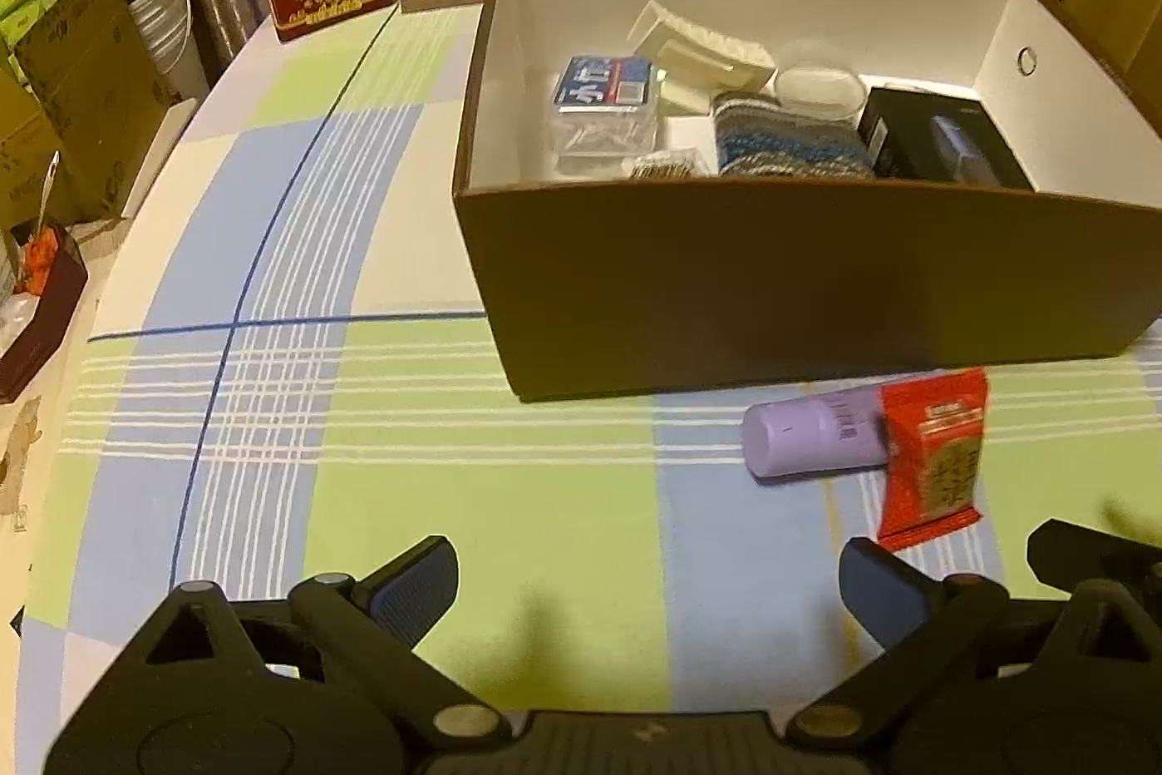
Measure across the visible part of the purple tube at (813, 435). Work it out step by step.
Physical size ≈ 2.9 cm
Opposite edges: (807, 397), (819, 471)
Size in the image = √((819 - 807)² + (471 - 397)²) = 75 px
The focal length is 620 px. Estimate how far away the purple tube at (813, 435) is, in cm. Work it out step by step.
Depth = focal length × physical size / size in the image = 620 × 2.9 / 75 = 24.0 cm
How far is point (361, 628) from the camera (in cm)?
7.7
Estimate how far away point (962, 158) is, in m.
0.282
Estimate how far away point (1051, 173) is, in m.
0.325
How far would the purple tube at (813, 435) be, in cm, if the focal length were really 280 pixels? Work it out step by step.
Depth = focal length × physical size / size in the image = 280 × 2.9 / 75 = 10.8 cm
